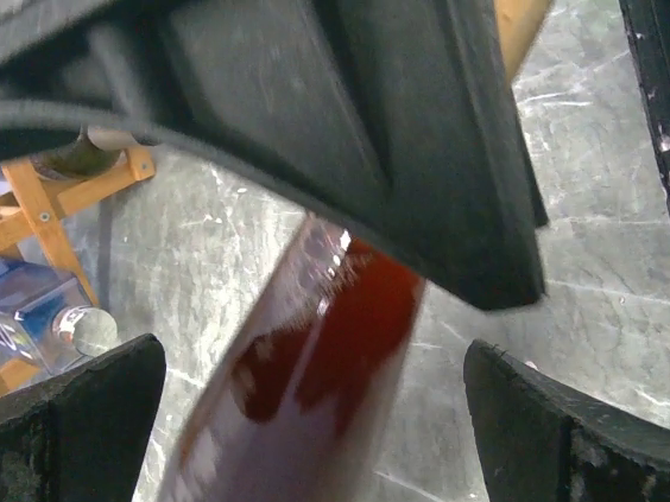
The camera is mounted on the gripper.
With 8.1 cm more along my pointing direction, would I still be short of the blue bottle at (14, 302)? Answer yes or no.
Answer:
Yes.
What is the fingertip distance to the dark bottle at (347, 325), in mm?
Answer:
26
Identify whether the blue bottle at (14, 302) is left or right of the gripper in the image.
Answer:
left
